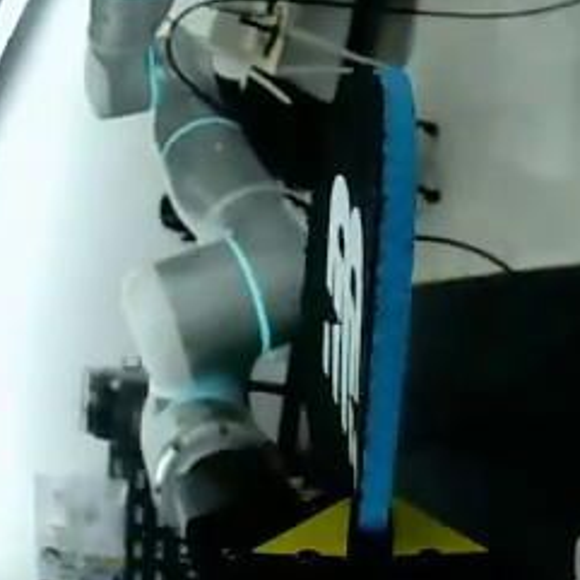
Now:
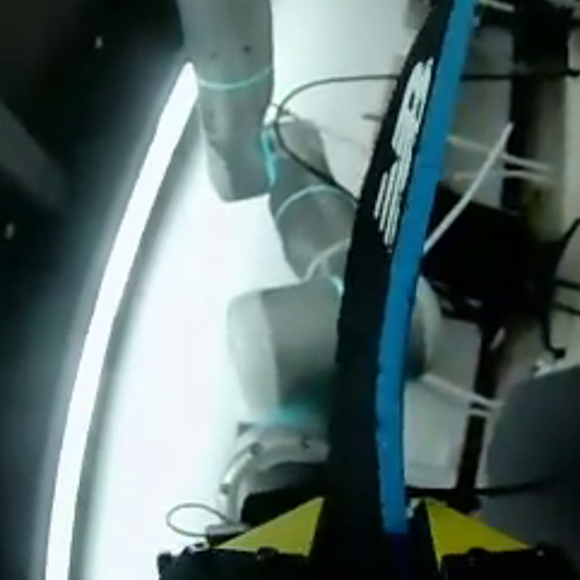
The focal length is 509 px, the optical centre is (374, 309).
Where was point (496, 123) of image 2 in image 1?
[339, 19]
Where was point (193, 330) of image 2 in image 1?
[23, 231]
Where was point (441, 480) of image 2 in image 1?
[273, 372]
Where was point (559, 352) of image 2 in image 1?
hidden
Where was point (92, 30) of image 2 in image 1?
out of view
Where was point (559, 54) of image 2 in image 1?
out of view
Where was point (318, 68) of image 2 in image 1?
out of view
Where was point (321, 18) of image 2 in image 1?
out of view
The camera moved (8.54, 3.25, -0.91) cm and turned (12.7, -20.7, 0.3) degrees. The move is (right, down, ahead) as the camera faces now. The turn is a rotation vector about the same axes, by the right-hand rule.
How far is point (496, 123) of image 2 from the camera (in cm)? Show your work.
In image 1: (339, 19)
Lens distortion: too large to triangulate
Depth by eye: about 355.4 cm
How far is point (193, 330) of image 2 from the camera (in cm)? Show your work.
In image 1: (23, 231)
Lens distortion: too large to triangulate
Depth by eye: about 313.1 cm
